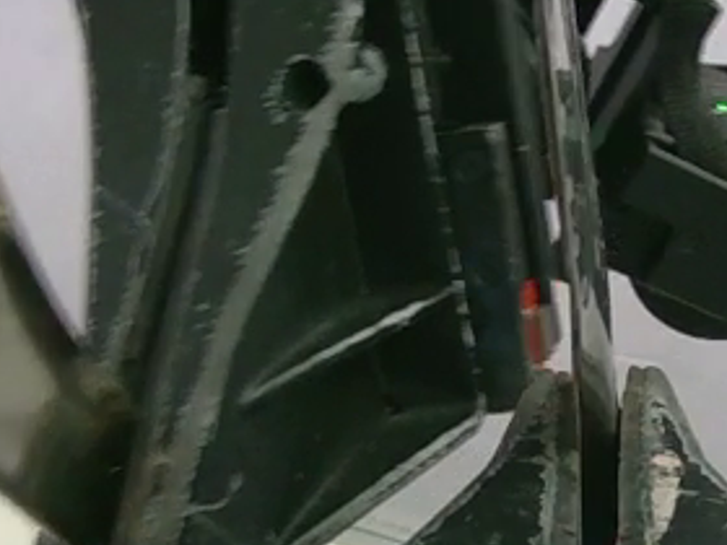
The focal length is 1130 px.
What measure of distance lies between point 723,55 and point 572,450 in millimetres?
559

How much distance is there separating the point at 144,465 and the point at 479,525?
0.200 feet

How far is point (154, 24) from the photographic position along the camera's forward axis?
18.0cm

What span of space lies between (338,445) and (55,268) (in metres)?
0.648

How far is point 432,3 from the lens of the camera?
0.623 ft

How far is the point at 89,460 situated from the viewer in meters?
0.140

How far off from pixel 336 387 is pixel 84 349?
43 mm

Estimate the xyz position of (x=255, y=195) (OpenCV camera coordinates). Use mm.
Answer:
(-14, -11, 160)

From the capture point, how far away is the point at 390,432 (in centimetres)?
18.7

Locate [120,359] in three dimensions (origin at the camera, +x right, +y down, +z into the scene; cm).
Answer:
(-2.9, 1.1, 15.2)

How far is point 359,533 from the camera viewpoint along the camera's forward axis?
0.723 metres

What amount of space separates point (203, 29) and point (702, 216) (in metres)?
0.137

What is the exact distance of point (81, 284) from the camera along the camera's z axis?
2.607ft

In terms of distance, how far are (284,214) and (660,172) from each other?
0.421ft

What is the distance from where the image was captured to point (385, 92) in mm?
183

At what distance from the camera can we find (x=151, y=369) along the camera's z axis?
15.1cm

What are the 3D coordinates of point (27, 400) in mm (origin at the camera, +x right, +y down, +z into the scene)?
(-34, 13, 129)

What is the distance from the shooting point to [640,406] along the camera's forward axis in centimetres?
12.3
